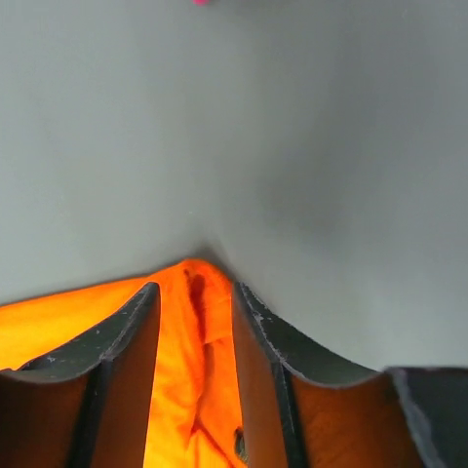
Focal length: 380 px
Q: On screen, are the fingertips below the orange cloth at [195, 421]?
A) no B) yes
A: A
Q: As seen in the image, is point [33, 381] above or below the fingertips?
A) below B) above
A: A
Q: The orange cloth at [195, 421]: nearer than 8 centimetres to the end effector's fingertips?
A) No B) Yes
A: A
